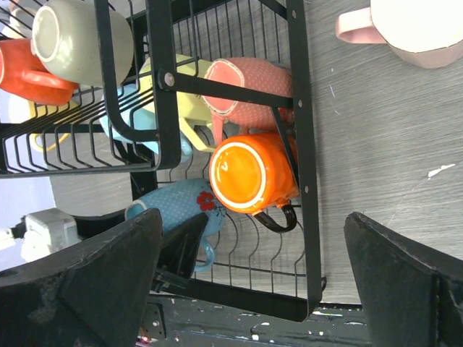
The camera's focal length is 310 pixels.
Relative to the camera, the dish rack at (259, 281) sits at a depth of 44.0 centimeters.
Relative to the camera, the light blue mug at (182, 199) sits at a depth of 37.2 centimeters.
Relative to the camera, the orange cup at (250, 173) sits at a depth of 32.1 centimeters.
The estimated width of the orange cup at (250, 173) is 8.5 centimeters.
